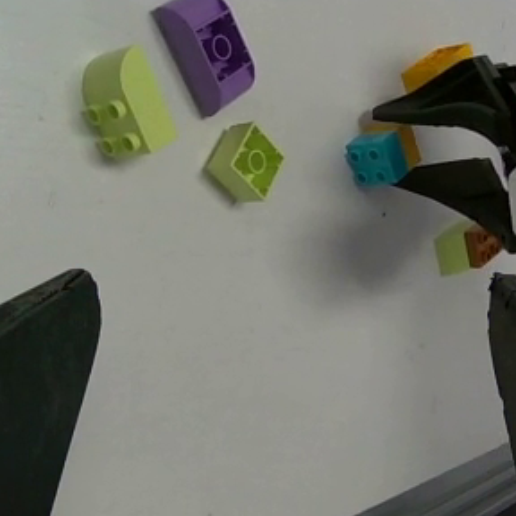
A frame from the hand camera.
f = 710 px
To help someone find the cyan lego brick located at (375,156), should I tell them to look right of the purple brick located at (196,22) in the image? yes
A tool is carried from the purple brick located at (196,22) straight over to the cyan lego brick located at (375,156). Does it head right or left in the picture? right
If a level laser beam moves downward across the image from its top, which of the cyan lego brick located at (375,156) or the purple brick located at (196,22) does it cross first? the purple brick
